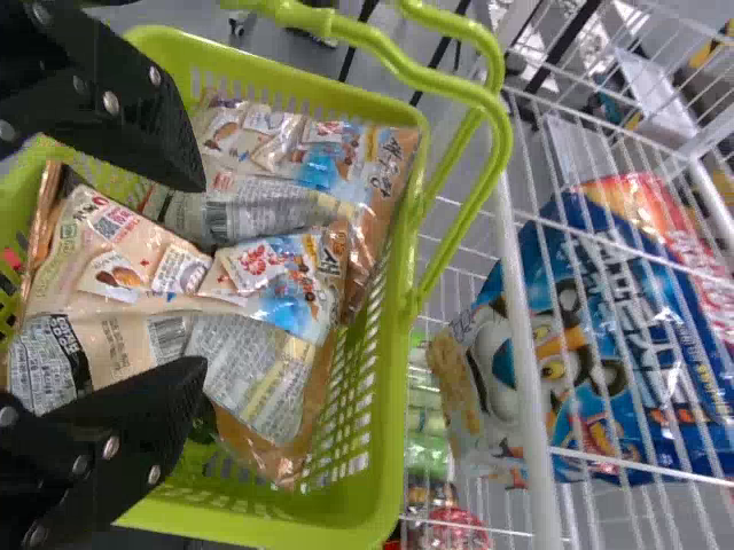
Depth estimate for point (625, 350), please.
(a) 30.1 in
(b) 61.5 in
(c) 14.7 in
c
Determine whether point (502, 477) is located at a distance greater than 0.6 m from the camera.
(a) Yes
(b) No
b
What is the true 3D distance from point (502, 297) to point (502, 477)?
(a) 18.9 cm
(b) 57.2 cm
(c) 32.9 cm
a
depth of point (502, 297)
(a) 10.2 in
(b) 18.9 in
b
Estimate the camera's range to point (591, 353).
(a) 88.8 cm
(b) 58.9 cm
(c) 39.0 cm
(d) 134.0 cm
c
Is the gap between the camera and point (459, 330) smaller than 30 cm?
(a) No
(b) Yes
a
